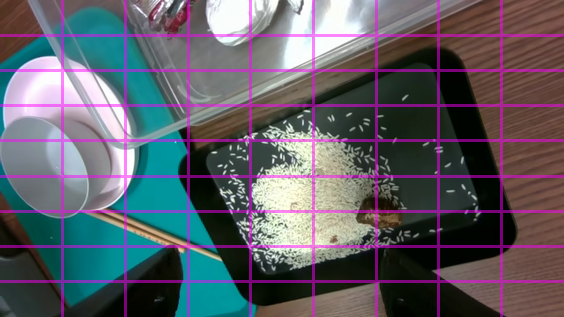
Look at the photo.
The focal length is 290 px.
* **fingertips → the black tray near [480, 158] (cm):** 22.8
